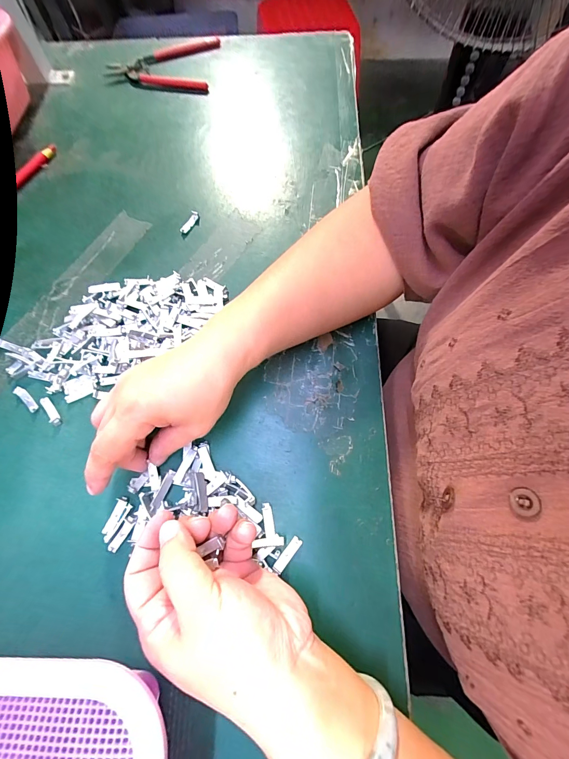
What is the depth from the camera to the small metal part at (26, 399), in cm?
28.7
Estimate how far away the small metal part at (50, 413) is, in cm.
28.2
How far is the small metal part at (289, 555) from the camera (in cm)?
23.5
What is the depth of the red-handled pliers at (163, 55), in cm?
45.4
